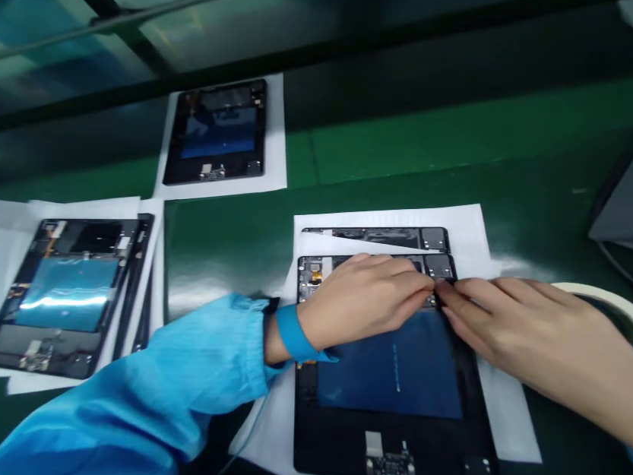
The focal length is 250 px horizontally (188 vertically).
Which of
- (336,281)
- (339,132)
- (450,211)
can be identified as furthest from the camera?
(339,132)

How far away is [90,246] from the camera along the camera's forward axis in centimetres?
37.0

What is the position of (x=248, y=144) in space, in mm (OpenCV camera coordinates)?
(-101, -184, 355)

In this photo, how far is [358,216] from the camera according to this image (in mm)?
284

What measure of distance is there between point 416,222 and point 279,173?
0.191 m

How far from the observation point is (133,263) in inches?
11.92

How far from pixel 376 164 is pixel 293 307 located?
24.4cm

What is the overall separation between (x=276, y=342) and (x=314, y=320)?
0.040 meters

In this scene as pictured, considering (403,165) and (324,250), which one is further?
(403,165)

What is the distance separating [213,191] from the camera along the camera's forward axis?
33.2 centimetres

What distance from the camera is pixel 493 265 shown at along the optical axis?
0.809 feet

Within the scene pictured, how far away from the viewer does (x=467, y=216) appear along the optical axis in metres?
0.259

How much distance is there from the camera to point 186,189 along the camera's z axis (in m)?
0.343

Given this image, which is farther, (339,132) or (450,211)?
(339,132)

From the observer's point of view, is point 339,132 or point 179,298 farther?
point 339,132

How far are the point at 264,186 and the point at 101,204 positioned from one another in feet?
0.767

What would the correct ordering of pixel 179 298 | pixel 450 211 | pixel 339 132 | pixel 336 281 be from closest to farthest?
1. pixel 336 281
2. pixel 450 211
3. pixel 179 298
4. pixel 339 132

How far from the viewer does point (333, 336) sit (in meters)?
0.196

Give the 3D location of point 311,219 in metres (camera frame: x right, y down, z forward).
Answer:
(-0.007, -0.028, 0.291)

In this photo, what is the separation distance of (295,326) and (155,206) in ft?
0.938

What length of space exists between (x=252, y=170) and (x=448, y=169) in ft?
0.817

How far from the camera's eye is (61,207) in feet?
1.088

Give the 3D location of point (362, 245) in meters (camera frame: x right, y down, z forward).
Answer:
(0.050, 0.012, 0.271)
